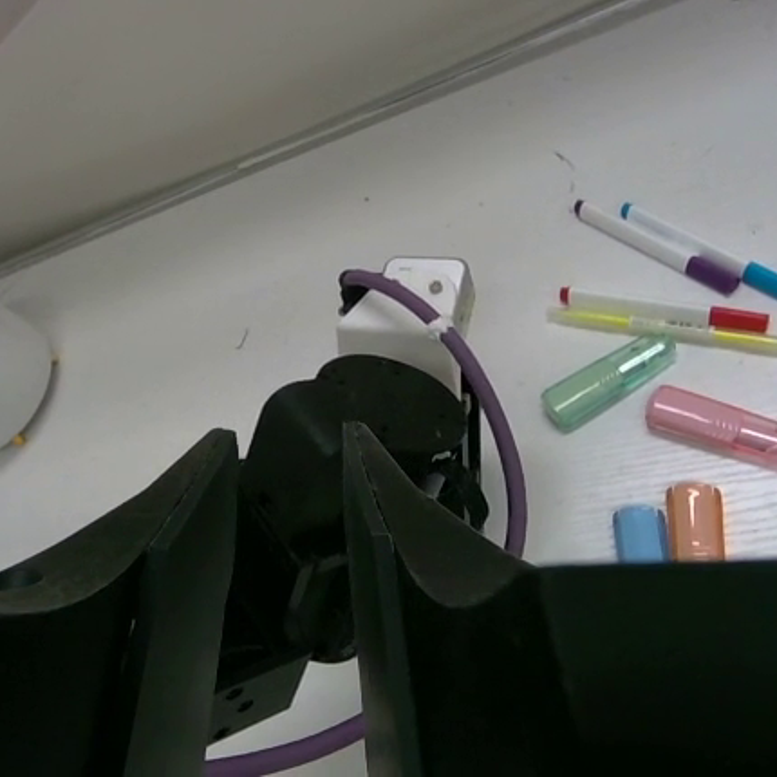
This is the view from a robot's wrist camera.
### In this wrist-cam shot, is the yellow pen on the left or the right side of the fingers? Tell me briefly.
Hmm, right.

### Camera view: the blue cap at pixel (763, 279) left or right of the gripper? Answer in a sentence.
I'd say right.

### Tell me the along-axis distance from the gripper's tips to the yellow pen. I need it in metres. A rough figure will do. Tell me briefly.
Approx. 0.18 meters.

### From the tips of the fingers, how far forward along the approach axis is the blue cap at pixel (763, 279), in metres? A rough figure will do. Tell me briefly.
Looks like 0.22 meters.

